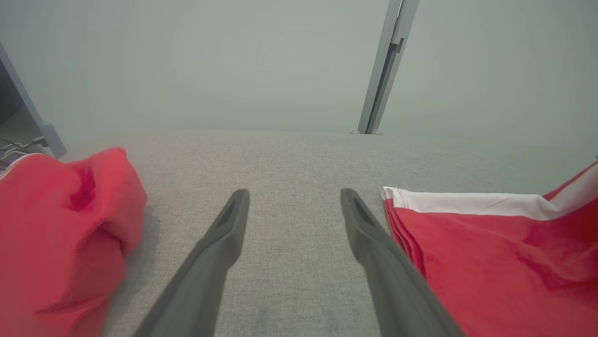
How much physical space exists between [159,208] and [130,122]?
0.59 metres

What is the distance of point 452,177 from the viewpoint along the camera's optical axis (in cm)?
31.7

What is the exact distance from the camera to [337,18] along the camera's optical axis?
543 millimetres

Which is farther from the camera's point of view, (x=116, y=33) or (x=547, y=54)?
(x=547, y=54)

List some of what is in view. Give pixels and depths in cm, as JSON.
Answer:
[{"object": "metal post", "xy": [387, 65], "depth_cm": 62.7}]

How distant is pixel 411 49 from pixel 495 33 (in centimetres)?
22.2

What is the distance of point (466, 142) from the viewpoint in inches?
16.97

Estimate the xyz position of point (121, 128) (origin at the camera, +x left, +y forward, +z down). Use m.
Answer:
(0.534, 0.675, -0.150)

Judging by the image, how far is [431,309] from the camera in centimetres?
5.5

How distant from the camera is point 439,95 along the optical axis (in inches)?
26.58

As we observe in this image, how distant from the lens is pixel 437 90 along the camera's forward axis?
0.67 meters

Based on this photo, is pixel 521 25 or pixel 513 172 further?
pixel 521 25

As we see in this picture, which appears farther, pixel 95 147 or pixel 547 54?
pixel 547 54

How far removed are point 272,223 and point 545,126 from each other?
103.7cm

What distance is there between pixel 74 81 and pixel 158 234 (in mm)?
679

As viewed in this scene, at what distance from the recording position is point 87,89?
0.60 m

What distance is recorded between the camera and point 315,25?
0.55 metres

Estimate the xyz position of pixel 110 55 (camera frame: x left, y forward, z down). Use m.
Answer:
(0.475, 0.558, -0.311)
